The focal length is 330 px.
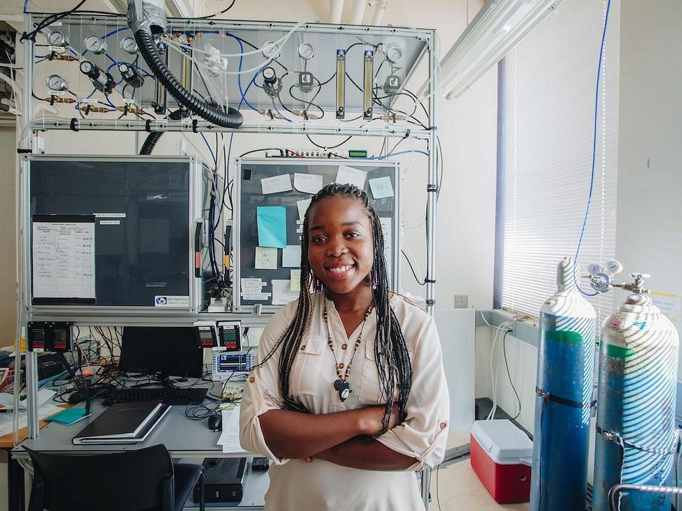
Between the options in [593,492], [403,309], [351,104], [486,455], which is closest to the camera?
[403,309]

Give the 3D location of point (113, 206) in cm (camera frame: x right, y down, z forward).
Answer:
(-104, -23, 152)

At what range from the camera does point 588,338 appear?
1386 mm

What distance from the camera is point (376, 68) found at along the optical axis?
1955 mm

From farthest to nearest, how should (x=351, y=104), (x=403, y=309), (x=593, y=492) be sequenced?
(x=351, y=104) > (x=593, y=492) > (x=403, y=309)

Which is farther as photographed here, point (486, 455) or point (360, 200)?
point (486, 455)

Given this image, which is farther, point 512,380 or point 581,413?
point 512,380

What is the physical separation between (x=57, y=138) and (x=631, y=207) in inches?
151

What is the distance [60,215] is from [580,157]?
284cm

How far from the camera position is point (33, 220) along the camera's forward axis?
1.49 metres

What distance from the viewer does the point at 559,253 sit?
2215 mm

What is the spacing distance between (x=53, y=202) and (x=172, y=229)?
1.76 feet

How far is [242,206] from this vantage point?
158 centimetres

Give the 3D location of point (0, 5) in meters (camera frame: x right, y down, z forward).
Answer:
(-2.36, -1.73, 2.31)

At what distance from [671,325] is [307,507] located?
1337 mm

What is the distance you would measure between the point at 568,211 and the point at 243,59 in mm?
2181

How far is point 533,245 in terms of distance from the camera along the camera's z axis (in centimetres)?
253

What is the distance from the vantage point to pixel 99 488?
1178 mm

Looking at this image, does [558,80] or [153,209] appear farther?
[558,80]

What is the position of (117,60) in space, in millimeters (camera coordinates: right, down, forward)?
(-1223, -1069, 1821)

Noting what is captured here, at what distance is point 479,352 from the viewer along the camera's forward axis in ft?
9.46

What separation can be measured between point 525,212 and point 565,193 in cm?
45

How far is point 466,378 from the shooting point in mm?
2711
